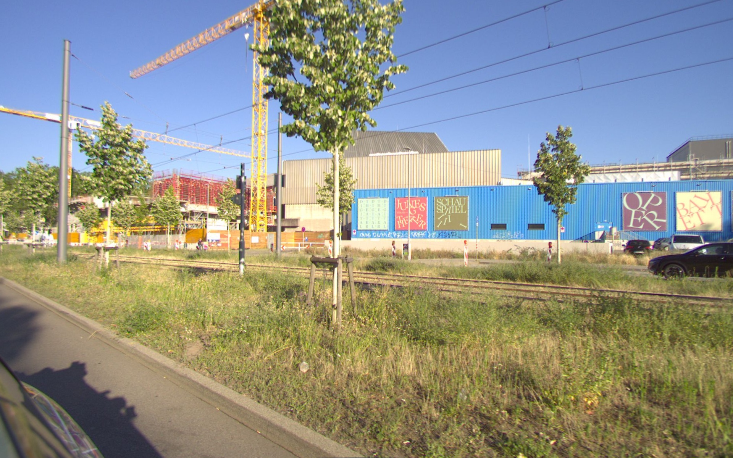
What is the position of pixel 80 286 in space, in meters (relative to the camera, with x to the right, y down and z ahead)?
(-7.93, 1.61, 10.77)

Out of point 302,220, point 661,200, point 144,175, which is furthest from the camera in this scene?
point 302,220

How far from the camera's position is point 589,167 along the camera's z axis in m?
14.6

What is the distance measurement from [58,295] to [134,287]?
5.39 feet

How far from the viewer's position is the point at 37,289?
10350mm

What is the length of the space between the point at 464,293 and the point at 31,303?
10339 mm

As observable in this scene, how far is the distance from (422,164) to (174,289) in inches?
2509

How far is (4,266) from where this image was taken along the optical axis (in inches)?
700

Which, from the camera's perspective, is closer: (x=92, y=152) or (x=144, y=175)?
(x=92, y=152)

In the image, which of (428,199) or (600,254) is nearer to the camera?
(600,254)

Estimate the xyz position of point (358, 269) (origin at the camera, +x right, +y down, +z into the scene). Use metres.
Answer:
(-0.10, 1.88, 17.58)

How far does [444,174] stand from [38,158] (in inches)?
2336

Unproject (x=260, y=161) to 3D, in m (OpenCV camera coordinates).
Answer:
(-19.14, -12.34, 72.95)

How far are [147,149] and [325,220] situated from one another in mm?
62315

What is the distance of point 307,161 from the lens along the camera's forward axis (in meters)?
77.0

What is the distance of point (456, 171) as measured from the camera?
68.9 metres

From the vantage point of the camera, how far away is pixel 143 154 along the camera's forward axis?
13718mm

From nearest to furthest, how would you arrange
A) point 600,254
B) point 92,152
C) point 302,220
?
point 92,152
point 600,254
point 302,220

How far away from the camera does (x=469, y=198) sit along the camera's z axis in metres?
49.2

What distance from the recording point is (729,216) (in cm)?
4158

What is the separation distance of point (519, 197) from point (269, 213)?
5063cm

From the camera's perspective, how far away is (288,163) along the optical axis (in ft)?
257

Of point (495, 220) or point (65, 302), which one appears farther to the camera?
point (495, 220)
